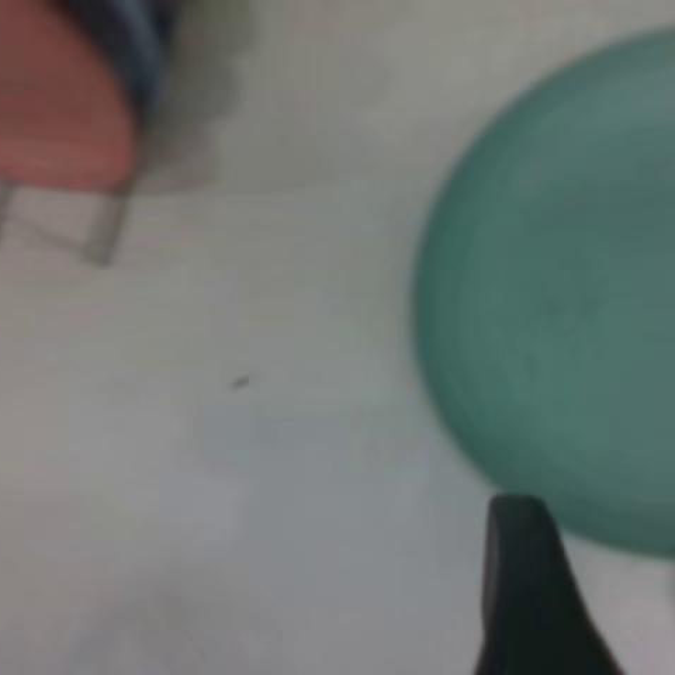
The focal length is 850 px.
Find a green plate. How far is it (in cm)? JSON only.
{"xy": [602, 308], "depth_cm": 32.3}
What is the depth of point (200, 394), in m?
0.393
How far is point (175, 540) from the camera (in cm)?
37.7
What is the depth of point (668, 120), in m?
0.333
